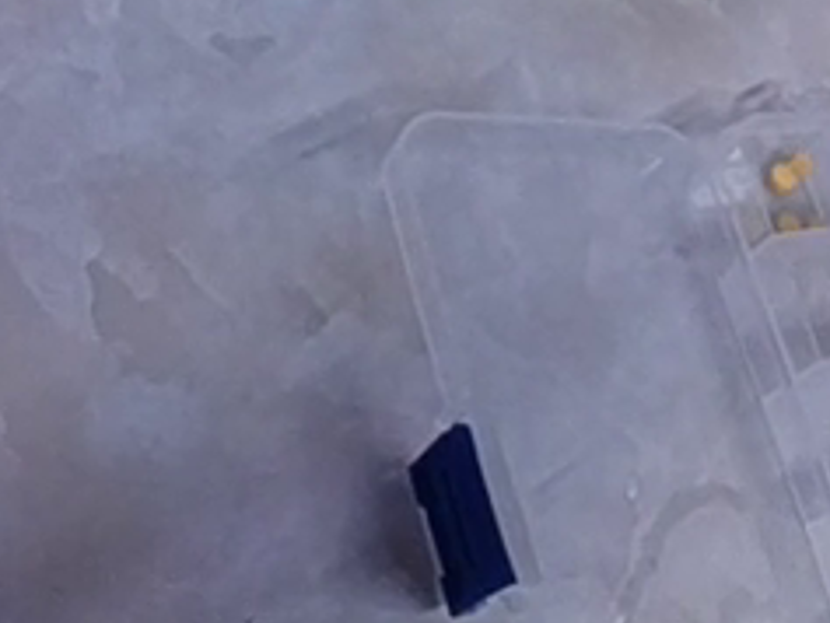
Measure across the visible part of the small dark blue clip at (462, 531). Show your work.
Actual size ~ 2.5 cm
Endpoints: (435, 442), (483, 600)
Size in pixels = sqrt((483 - 435)**2 + (600 - 442)**2) = 165 px
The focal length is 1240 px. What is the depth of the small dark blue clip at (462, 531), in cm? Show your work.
Depth = focal length * actual size / size in pixels = 1240 * 2.5 / 165 = 18.8 cm
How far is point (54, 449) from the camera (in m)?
0.173
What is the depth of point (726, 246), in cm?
24.1
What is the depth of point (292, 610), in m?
0.175
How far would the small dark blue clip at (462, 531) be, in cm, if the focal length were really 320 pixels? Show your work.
Depth = focal length * actual size / size in pixels = 320 * 2.5 / 165 = 4.8 cm
